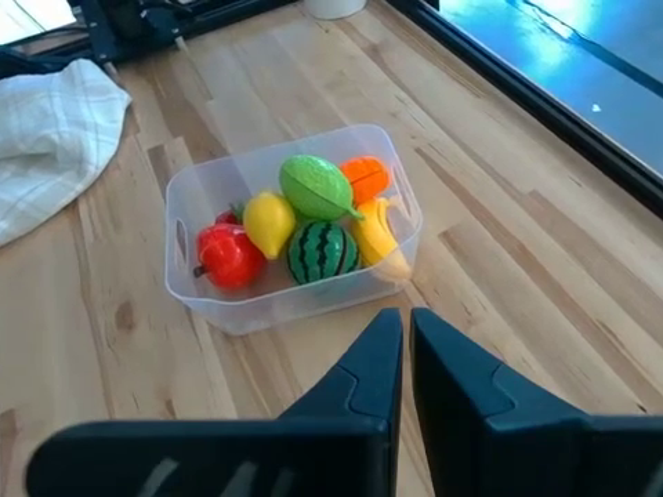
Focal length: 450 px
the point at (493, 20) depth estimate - 255.1 cm
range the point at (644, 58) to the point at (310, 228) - 258.8 cm
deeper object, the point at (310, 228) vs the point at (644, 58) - the point at (644, 58)
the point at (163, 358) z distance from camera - 39.4 cm
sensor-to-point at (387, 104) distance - 56.0 cm
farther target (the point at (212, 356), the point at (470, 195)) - the point at (470, 195)
